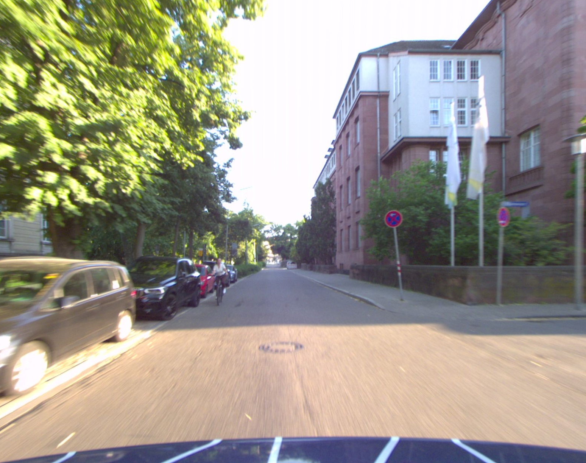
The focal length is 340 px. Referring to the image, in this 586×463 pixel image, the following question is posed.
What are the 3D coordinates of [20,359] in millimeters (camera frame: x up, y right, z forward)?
(-1526, -3254, 3838)

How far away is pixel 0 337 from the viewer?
372cm

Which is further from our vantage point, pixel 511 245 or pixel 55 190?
pixel 511 245

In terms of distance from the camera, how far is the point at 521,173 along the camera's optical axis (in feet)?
73.8

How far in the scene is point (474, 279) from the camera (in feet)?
36.2

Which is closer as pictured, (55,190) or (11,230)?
(55,190)

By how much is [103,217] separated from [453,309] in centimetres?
1187

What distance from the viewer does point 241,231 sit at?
49314mm

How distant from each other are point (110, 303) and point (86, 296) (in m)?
0.70

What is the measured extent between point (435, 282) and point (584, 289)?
4.35m

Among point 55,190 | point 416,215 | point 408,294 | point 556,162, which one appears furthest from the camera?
point 556,162

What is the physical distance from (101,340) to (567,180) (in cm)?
2259

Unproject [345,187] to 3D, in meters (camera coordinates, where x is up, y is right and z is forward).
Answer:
(4.19, 5.11, 35.17)

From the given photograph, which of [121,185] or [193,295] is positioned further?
[193,295]

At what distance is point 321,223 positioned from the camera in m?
44.0

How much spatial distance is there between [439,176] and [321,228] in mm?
21507

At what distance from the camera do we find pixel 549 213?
65.4 ft

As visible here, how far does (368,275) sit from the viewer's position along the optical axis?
22.5 metres

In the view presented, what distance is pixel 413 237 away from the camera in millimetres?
21069

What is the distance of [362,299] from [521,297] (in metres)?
5.21

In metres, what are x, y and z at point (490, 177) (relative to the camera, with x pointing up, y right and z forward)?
(3.49, 13.20, 24.17)

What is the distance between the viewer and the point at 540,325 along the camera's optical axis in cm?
912

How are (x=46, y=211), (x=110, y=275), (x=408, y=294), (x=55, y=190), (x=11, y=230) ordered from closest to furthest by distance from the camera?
(x=110, y=275), (x=55, y=190), (x=46, y=211), (x=408, y=294), (x=11, y=230)
